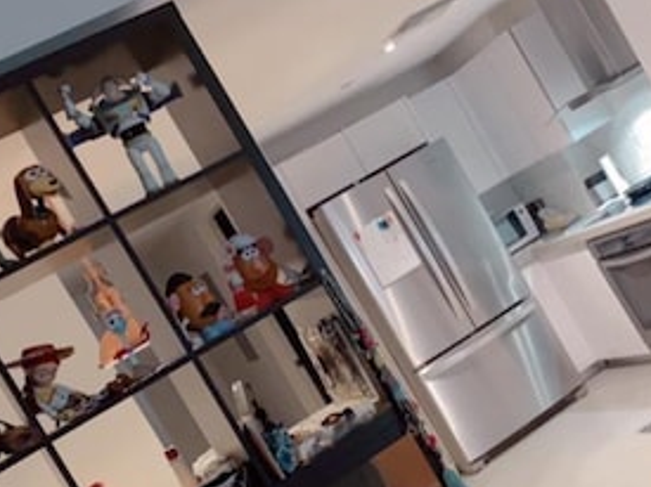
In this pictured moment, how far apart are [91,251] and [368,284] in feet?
12.0

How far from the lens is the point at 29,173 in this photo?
2.84m

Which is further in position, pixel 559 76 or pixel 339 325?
pixel 559 76

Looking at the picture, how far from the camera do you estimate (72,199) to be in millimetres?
2954

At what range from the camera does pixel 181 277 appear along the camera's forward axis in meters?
2.96

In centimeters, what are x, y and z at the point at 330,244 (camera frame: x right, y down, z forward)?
(3, 1, 658)

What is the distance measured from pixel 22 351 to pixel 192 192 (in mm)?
588

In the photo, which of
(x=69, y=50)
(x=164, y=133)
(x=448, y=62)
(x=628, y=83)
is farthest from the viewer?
(x=448, y=62)

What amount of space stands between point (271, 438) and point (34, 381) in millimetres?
588

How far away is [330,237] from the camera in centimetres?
654

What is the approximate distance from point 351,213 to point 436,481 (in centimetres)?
352

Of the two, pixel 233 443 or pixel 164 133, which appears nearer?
pixel 233 443

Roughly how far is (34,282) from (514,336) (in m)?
3.98

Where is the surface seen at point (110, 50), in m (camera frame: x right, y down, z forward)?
(-0.52, -0.47, 2.88)

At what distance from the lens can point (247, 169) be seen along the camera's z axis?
3.00 metres

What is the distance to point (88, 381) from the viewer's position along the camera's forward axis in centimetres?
325

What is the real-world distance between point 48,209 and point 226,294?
513 millimetres

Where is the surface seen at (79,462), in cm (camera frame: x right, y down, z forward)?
(-67, 60, 315)

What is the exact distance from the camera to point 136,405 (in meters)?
3.16

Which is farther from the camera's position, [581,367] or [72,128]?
[581,367]

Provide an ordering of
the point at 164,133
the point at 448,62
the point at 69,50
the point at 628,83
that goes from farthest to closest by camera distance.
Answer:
the point at 448,62
the point at 628,83
the point at 164,133
the point at 69,50

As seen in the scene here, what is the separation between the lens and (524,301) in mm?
6670

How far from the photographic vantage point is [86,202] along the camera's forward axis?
9.59 feet
